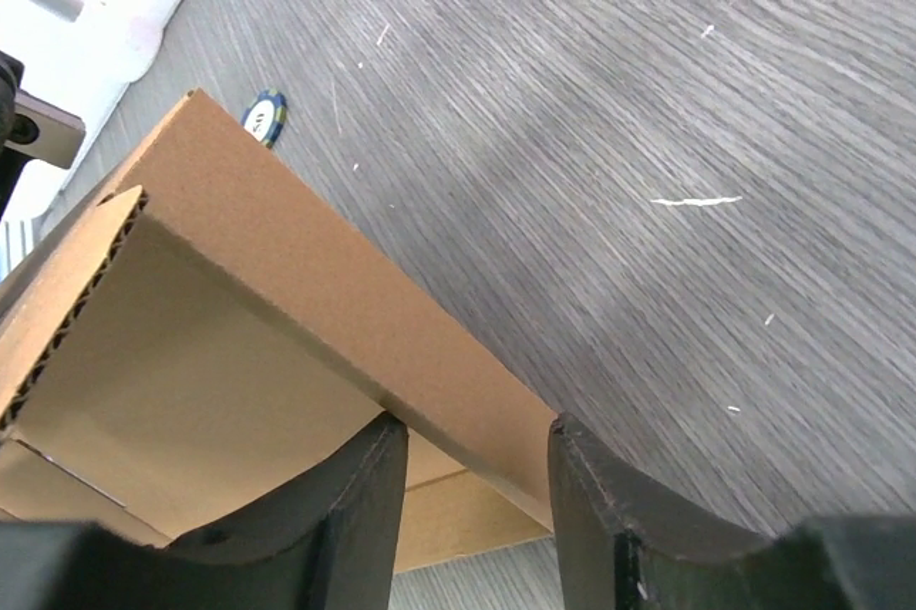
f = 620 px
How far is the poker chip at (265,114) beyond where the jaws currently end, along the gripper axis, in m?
Around 0.229 metres
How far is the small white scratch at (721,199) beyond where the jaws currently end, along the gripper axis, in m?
Around 0.060 metres
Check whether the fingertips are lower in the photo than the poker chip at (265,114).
Yes
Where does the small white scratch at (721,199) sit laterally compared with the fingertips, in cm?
6.9 centimetres to the right
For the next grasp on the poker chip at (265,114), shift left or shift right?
Left
